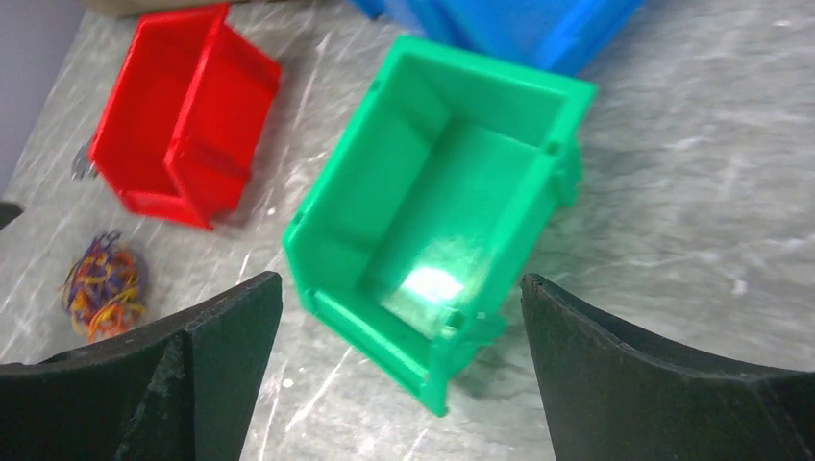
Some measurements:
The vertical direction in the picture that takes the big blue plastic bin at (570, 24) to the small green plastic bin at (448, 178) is down.
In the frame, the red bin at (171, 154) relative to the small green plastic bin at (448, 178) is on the left.
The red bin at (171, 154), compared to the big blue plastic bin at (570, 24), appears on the left side in the image.
